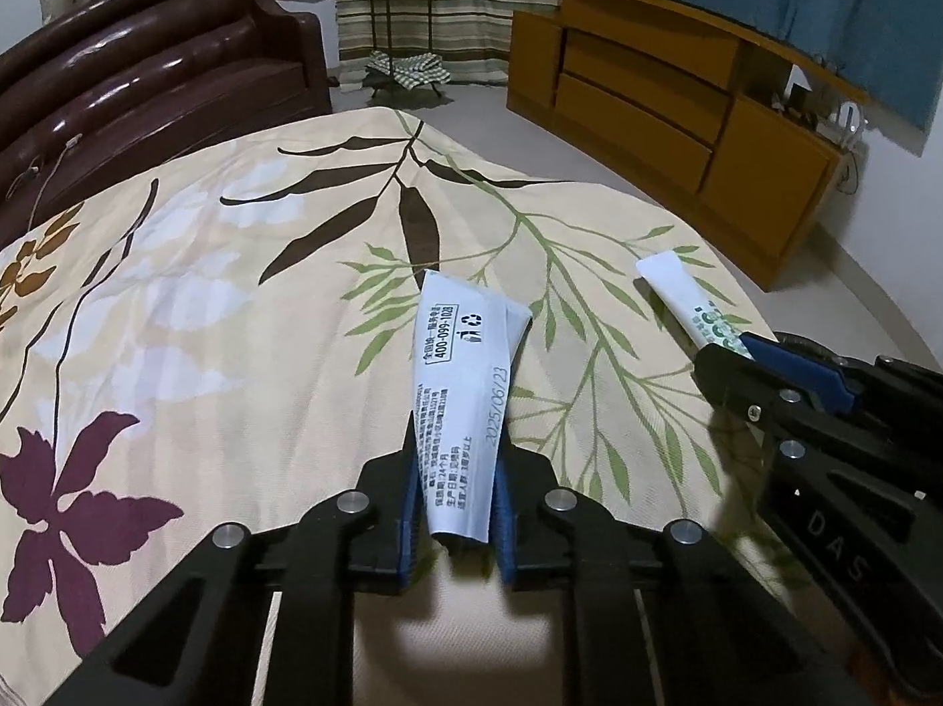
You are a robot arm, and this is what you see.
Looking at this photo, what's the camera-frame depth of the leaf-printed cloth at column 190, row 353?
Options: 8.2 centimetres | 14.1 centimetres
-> 14.1 centimetres
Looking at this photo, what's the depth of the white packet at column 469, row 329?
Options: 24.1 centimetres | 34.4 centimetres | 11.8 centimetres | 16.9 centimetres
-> 11.8 centimetres
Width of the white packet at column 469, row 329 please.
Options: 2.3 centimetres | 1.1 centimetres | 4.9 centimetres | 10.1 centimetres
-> 2.3 centimetres
